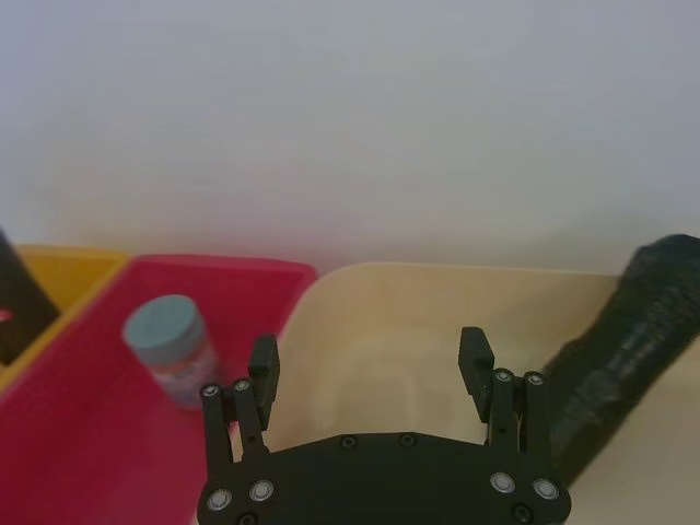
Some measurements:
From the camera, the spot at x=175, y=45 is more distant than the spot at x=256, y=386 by 0.134m.
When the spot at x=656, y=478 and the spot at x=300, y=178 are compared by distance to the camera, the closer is the spot at x=656, y=478.
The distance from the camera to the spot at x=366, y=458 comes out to 0.111m.
